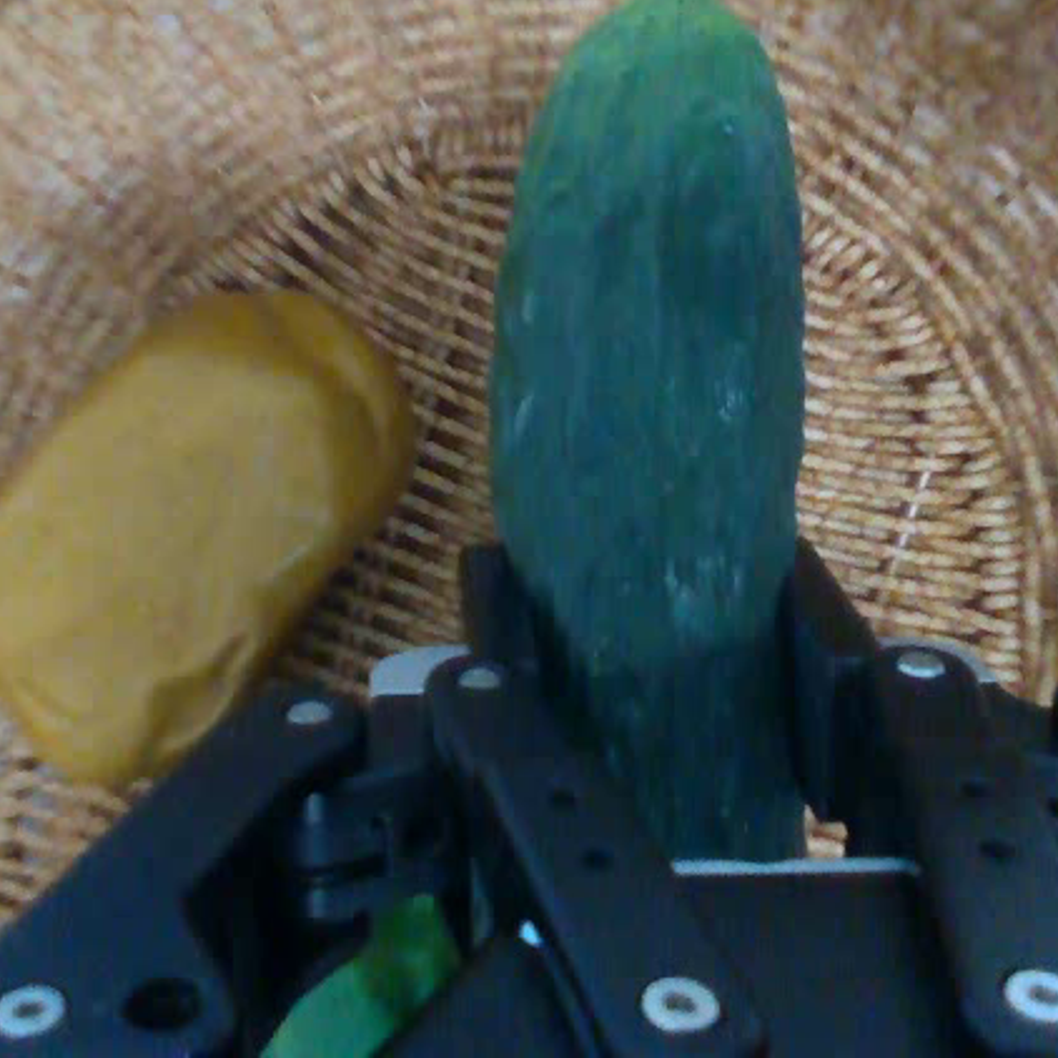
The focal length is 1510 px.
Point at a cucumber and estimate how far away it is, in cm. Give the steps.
Location: (658, 282)
Opposite edges: (492, 414), (803, 414)
Span in the image = 803 - 492 = 311 px
Physical span ≈ 3.5 cm
Distance from the camera = focal length · physical span / span in the image = 1510 · 3.5 / 311 = 17.0 cm
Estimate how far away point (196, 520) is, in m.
0.239
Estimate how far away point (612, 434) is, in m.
0.167
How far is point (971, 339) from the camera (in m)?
0.251
